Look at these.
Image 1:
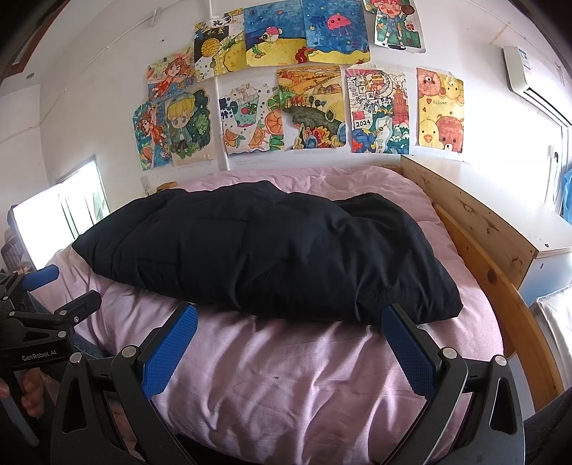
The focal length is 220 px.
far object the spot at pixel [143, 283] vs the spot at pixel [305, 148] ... spot at pixel [305, 148]
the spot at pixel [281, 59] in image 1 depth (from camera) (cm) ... 65.3
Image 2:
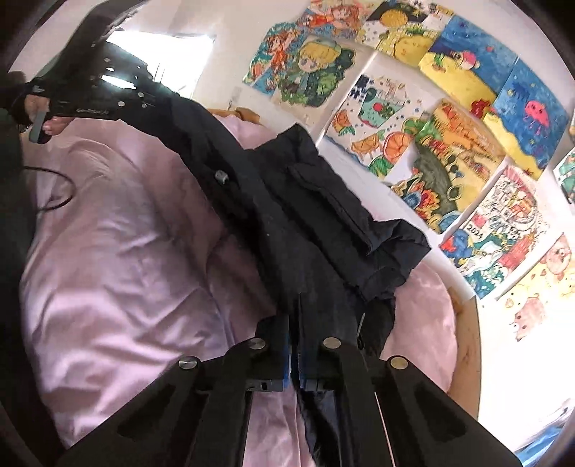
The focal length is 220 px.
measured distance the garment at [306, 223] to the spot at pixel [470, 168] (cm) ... 52.4
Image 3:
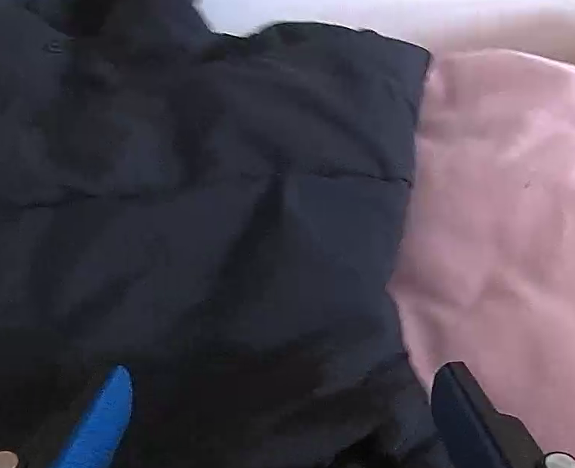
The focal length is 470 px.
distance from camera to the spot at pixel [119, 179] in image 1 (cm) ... 106.4
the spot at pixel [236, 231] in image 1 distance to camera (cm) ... 22.5
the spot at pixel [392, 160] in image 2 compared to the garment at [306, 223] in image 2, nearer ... garment at [306, 223] in image 2
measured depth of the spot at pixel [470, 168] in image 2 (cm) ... 44.6
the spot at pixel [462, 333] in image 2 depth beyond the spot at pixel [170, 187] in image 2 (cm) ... 7.3
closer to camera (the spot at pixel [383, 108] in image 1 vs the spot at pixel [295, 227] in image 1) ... spot at pixel [295, 227] in image 1
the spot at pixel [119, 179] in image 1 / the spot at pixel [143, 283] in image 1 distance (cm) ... 132.4
